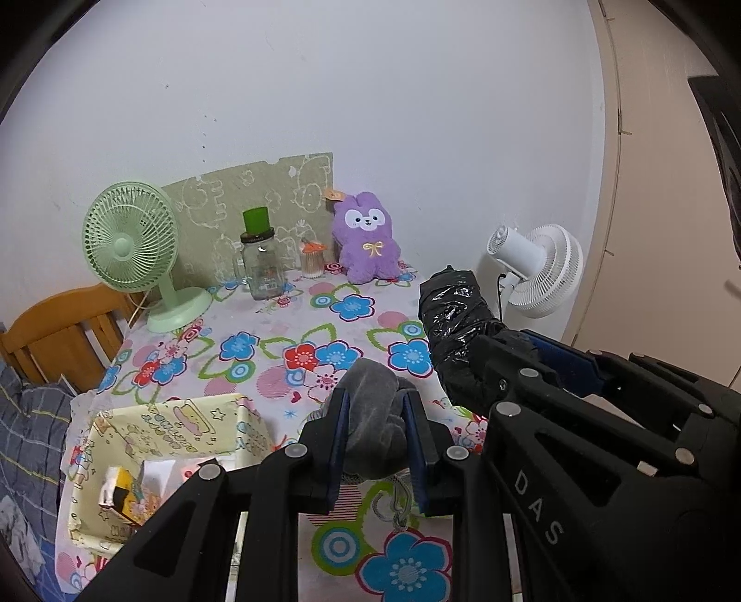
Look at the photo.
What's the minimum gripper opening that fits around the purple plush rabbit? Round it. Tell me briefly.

The purple plush rabbit is roughly 12 centimeters across.

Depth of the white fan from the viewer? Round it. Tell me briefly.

Along the camera's viewing axis, the white fan is 67 centimeters out.

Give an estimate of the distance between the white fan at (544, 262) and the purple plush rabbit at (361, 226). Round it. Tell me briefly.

Straight-line distance, the white fan at (544, 262) to the purple plush rabbit at (361, 226): 50 centimeters.

